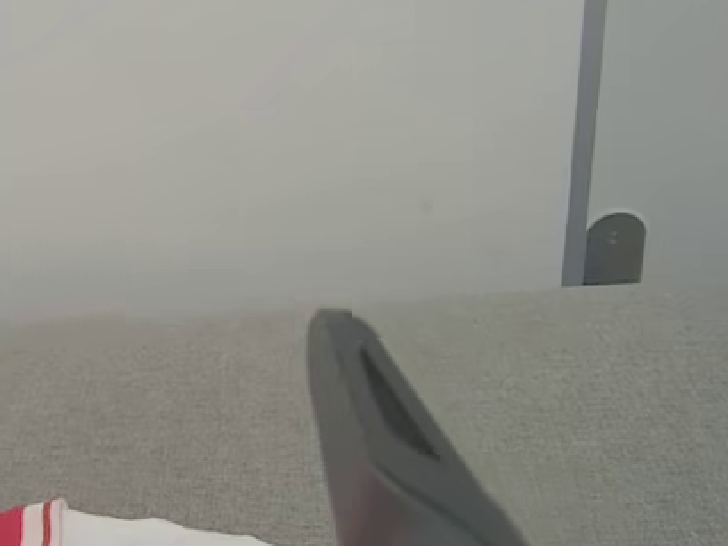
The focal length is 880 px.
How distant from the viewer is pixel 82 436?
40.4 cm

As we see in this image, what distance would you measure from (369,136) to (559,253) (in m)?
0.172

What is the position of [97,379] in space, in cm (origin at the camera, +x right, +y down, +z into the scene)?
(-13.3, 5.6, 44.0)

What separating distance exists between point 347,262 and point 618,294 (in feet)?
0.720

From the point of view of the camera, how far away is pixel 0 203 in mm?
622

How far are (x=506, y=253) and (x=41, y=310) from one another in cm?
35.6

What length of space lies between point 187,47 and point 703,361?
0.344 m

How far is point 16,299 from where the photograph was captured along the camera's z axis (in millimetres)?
666

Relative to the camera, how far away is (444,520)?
8.3 centimetres

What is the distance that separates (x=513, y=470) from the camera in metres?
0.397

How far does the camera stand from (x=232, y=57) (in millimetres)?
587

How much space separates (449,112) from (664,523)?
0.329 meters

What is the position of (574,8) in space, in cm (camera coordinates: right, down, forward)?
(13.1, -17.1, 60.6)

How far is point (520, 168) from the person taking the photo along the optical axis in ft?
2.185

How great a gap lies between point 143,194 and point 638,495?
1.259ft

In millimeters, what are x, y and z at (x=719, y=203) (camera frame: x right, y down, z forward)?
(262, -56, 761)

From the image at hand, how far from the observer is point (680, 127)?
2.356 feet

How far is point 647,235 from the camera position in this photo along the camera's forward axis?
0.769 meters
